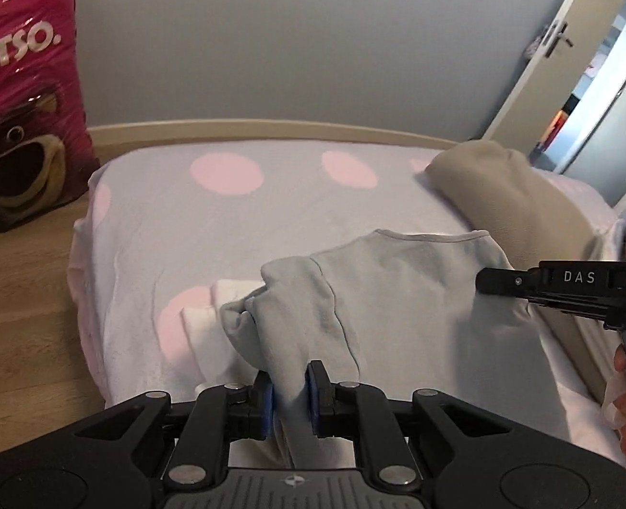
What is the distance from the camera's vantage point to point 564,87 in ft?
5.138

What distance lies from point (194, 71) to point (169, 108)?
0.162 metres

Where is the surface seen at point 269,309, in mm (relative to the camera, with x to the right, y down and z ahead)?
(-18, 23, 147)

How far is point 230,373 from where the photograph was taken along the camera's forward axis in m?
0.203

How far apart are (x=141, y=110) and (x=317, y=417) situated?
122.0cm

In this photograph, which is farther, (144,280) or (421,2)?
(421,2)

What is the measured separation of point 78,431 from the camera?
0.203ft

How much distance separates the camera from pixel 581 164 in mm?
2415

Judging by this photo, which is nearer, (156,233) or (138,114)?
(156,233)

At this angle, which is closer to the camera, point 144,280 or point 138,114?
point 144,280

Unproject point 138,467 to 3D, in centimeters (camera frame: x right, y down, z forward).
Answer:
(-3.6, 4.4, 5.8)

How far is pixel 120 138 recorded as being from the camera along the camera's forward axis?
1064mm

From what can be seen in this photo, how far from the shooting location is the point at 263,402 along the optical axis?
9.8 cm

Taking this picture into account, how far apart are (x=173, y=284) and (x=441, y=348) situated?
19.3 centimetres

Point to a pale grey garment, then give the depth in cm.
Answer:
(407, 300), 24.0 cm

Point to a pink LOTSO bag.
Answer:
(4, 84)

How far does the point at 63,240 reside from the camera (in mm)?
778

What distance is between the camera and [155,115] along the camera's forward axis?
3.517 feet

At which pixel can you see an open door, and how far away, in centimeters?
(546, 51), 126.3 centimeters

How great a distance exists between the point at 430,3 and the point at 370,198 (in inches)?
45.73
